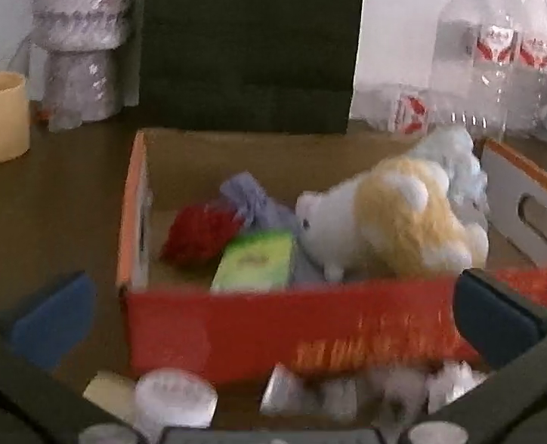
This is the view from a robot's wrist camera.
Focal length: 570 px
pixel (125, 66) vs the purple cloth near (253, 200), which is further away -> The farther one is pixel (125, 66).
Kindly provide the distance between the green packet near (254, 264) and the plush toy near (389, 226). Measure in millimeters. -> I get 91 mm.
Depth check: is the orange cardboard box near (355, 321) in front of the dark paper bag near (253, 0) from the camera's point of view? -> Yes.
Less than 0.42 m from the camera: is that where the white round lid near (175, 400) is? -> Yes.
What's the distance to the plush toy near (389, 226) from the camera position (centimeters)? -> 35.1 cm.
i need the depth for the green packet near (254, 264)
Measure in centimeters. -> Roughly 37.3 cm.
